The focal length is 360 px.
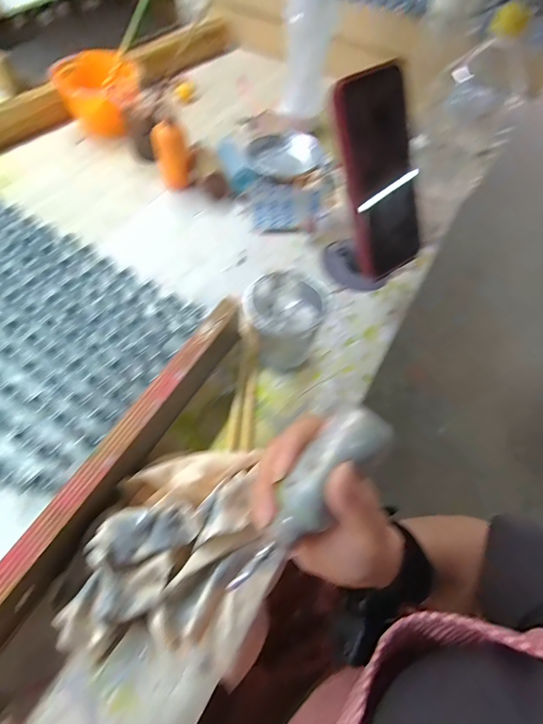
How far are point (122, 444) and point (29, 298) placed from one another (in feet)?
0.598

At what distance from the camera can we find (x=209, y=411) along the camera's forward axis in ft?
1.016

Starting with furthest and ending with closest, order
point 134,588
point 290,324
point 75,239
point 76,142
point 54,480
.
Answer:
point 76,142 → point 75,239 → point 290,324 → point 54,480 → point 134,588

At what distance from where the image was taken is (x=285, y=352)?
331mm

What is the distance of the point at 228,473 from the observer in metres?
0.273

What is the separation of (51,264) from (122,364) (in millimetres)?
142

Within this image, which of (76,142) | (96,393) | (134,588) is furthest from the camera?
(76,142)

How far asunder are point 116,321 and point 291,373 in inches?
6.47

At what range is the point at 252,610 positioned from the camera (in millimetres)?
246

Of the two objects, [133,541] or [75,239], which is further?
[75,239]

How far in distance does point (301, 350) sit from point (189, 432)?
122 millimetres

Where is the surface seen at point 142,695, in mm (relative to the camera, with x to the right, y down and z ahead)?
(-78, 200, 217)

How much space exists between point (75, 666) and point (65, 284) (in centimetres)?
29.5

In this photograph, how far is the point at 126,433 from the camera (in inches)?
10.07

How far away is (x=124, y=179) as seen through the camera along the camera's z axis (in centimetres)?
50.3

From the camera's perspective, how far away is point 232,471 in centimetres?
27.4

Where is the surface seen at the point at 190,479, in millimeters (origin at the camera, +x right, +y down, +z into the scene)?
(-58, 84, 259)

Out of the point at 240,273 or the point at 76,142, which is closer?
the point at 240,273

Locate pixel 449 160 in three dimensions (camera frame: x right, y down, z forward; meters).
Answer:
(0.208, -0.237, 0.424)

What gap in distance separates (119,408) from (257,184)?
33.5 cm

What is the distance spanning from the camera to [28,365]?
0.972 feet

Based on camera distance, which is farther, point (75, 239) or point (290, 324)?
point (75, 239)

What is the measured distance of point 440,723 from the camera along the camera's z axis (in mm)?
165
